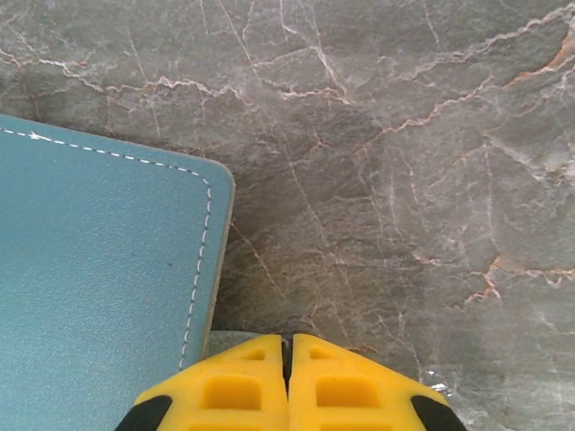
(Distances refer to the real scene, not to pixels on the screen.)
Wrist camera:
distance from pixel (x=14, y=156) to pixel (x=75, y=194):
15 millimeters
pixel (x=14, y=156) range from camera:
75 millimeters
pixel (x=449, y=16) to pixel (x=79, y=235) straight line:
90 millimeters
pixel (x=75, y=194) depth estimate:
75 millimeters
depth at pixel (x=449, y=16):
81 millimeters
